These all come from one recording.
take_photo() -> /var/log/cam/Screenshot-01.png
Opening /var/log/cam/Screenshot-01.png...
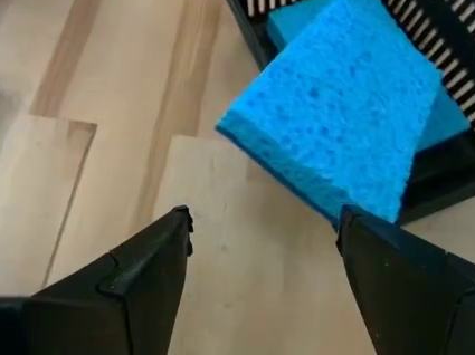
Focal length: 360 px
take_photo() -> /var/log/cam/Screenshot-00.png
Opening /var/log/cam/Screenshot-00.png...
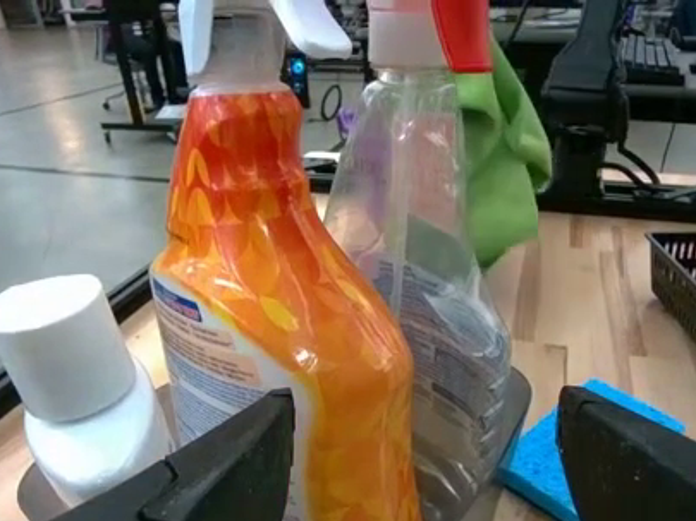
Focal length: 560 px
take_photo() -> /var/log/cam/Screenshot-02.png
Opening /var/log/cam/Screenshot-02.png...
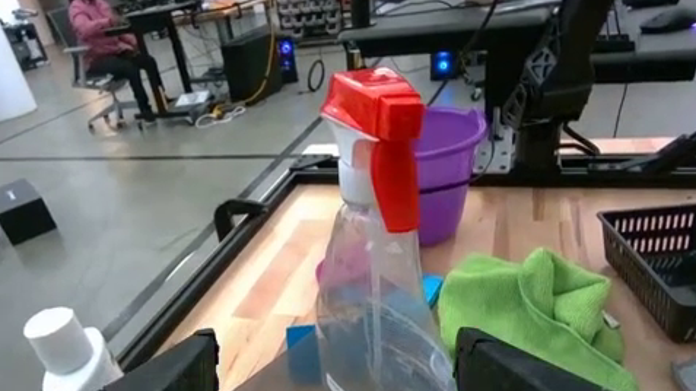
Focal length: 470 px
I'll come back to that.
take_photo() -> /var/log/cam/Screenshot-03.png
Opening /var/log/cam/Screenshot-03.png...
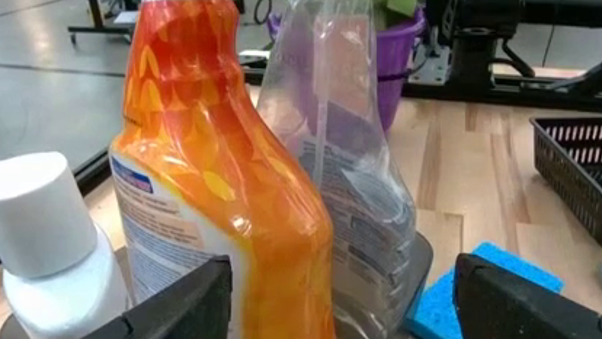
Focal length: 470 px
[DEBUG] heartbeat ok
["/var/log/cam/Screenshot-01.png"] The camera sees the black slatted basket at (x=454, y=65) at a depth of 18.7 centimeters.
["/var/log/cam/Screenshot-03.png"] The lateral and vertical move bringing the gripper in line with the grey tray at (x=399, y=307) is 4.1 centimeters right and 8.8 centimeters down.
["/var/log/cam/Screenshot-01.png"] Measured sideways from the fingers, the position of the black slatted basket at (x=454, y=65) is 10.5 centimeters right.
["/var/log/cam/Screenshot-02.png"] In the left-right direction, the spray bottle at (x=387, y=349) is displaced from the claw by 3.7 centimeters right.
